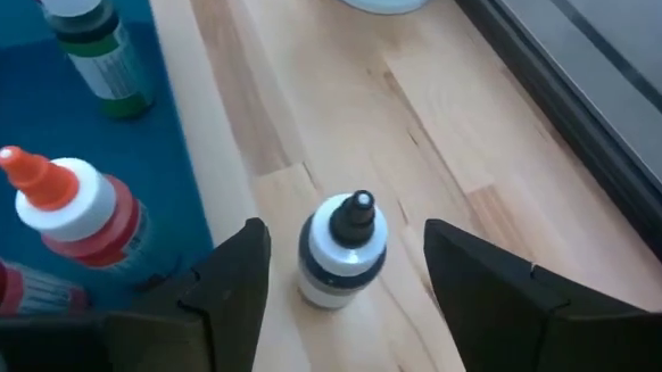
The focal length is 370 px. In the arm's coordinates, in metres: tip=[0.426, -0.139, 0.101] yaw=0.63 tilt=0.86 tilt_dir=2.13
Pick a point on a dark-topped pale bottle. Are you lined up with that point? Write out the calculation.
Dark-topped pale bottle: at (344, 251)
Spot straight below the gripper: (341, 246)
Error right in the picture ≈ 0.002 m
Error up in the picture ≈ -0.001 m
Picture right, in the arm's axes = (cos(yaw), sin(yaw)) = (cos(0.63), sin(0.63)) = (0.808, 0.589)
Picture up, in the arm's axes = (-sin(yaw), cos(yaw)) = (-0.589, 0.808)
Move = error right · picture right + error up · picture up = 0.002 · (0.808, 0.589) + (-0.001) · (-0.589, 0.808) = (0.002, 0.000) m
Goal = tip + move = (0.426, -0.139) + (0.002, 0.000) = (0.428, -0.139) m
Length of the move = √(0.002² + 0.000²) = 0.002 m
Lined up (within 0.02 m)? 0.002 < 0.02, so yes
